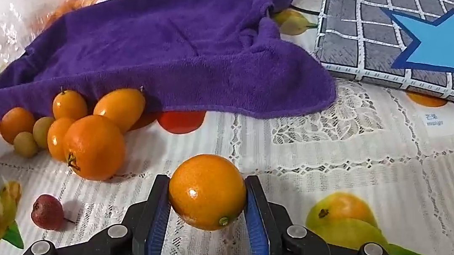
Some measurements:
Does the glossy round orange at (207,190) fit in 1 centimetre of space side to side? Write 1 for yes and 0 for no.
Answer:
0
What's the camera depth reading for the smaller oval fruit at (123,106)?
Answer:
Its depth is about 17.9 centimetres.
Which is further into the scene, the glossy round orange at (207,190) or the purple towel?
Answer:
The purple towel is the farther one.
